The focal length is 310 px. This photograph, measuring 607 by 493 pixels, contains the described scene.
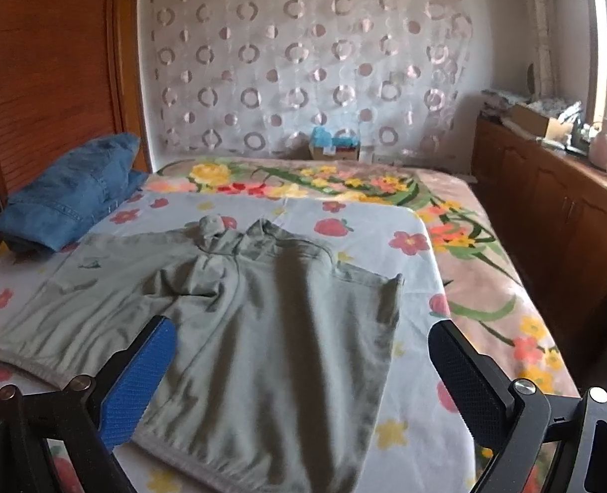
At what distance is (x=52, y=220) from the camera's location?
1.058 feet

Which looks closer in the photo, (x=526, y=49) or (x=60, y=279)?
(x=60, y=279)

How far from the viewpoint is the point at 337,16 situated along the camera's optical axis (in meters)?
1.552

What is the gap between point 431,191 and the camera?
1199 millimetres

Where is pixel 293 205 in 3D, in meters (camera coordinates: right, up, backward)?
(-0.015, 0.062, -0.470)

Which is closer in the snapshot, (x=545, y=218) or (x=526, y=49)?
(x=545, y=218)

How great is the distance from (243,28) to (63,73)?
131.7 centimetres

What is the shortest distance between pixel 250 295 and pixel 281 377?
3.97 inches

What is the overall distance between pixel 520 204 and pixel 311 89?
148.6 cm

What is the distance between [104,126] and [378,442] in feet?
4.709

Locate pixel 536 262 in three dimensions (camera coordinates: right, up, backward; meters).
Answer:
(1.135, -0.093, -1.183)

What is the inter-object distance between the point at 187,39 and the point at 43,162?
59.46 inches

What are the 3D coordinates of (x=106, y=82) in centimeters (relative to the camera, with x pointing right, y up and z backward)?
(-86.7, 70.7, -99.8)

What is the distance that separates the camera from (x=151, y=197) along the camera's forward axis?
1.671ft

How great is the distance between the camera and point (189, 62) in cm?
179.5

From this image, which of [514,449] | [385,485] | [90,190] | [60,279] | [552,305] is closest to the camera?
[514,449]

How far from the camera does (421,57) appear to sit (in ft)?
5.266

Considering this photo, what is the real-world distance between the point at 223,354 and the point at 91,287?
20.0cm

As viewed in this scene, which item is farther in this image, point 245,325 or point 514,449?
point 245,325

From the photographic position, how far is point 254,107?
1.956 metres

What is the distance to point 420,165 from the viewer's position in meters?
1.990

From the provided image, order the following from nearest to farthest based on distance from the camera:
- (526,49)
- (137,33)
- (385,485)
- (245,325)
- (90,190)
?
(385,485)
(245,325)
(90,190)
(526,49)
(137,33)

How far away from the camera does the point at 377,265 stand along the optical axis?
0.343 m
